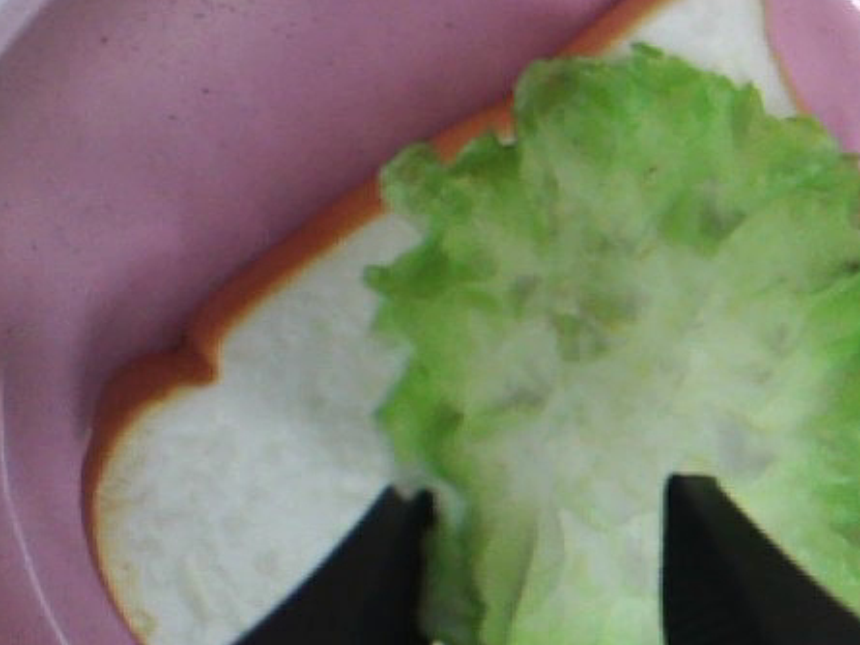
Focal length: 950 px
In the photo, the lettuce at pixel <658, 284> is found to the right of the gripper.
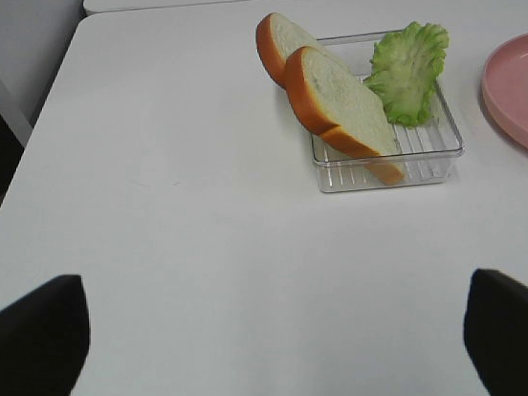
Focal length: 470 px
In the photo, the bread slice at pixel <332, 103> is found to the right of the gripper.
